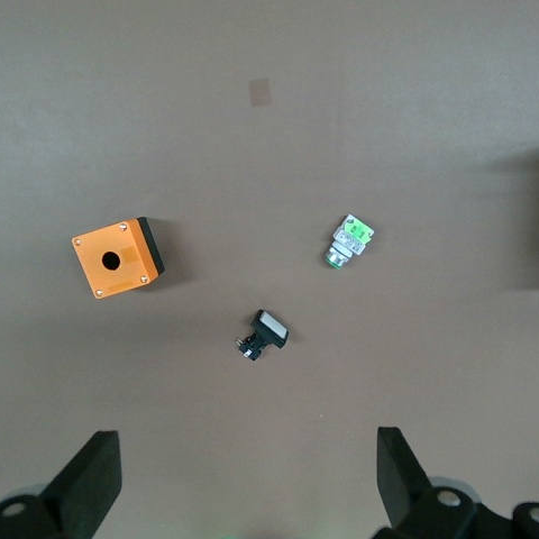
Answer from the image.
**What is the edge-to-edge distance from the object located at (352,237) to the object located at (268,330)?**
100 mm

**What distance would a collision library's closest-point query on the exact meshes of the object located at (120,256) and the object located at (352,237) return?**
201 mm

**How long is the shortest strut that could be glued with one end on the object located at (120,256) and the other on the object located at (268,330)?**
127 mm

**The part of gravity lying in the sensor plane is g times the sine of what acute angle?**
13 degrees

